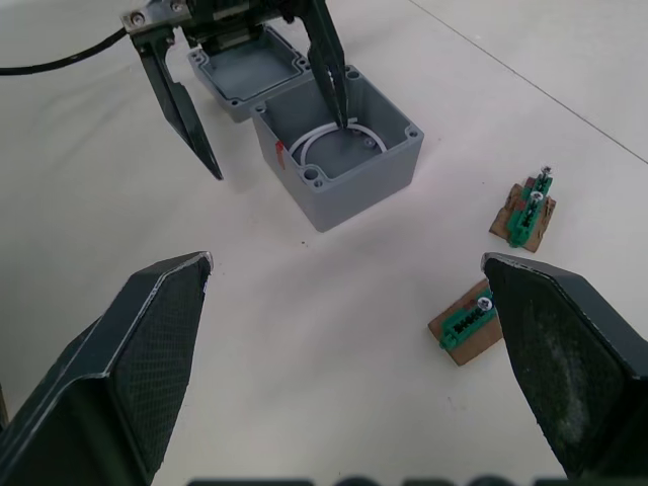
1. Please report the distance between the lens and the lid at (246, 72). Report lengths in centimetres.
29.9 cm.
2. Estimate the camera's range to point (543, 97). Report lengths in centimetres.
28.6 cm.
3. What depth would a depth sensor at the camera report for point (238, 239) in centimetres?
24.5 cm.
